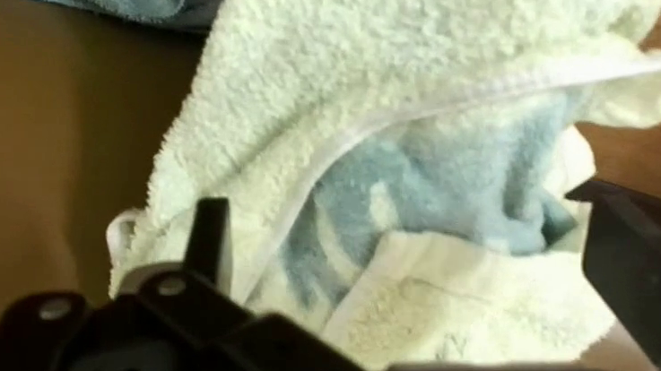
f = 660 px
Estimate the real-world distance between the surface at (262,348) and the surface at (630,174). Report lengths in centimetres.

103.7

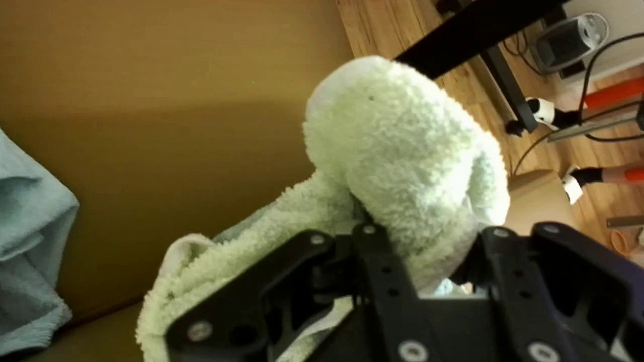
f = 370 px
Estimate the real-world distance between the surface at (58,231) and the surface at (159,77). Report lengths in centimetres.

20.4

